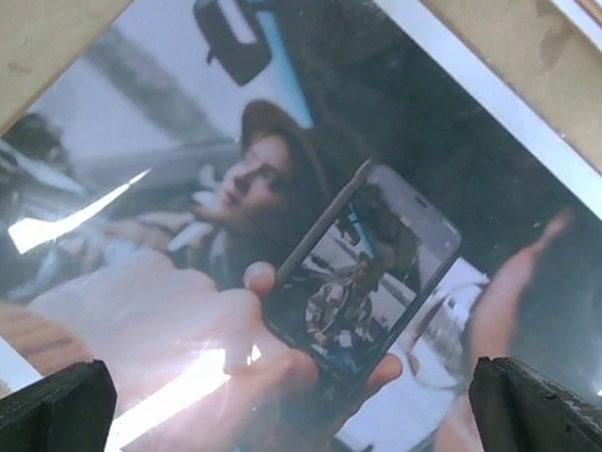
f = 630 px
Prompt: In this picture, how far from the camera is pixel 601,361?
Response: 0.330 m

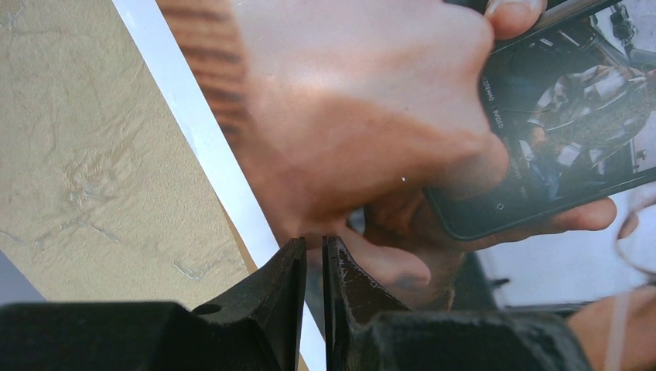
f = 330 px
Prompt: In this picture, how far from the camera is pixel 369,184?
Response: 0.138 m

